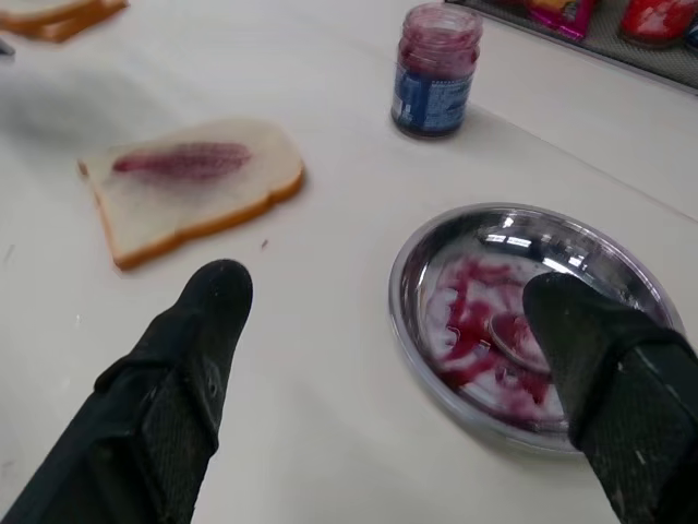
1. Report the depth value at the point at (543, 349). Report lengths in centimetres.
9.4 centimetres
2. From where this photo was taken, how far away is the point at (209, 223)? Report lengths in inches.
10.3 inches
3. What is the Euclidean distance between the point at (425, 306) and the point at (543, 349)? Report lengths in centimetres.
13.3 centimetres
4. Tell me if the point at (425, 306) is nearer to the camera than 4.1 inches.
Nope
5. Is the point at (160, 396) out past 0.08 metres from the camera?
Nope
